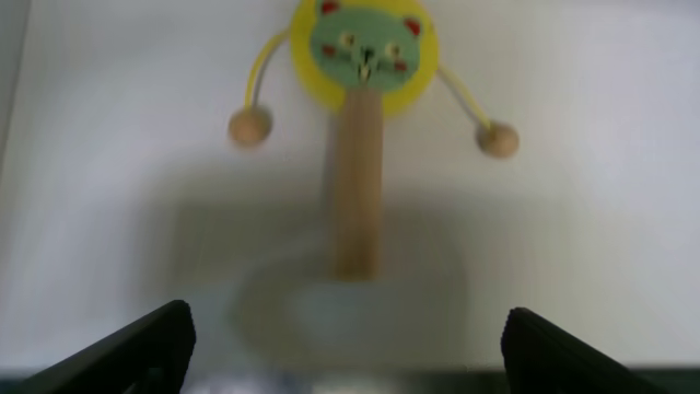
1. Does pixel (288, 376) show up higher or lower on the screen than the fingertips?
Lower.
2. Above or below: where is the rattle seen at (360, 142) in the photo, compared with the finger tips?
Above.
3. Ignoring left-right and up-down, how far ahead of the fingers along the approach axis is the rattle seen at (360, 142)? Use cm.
4.2 centimeters forward.
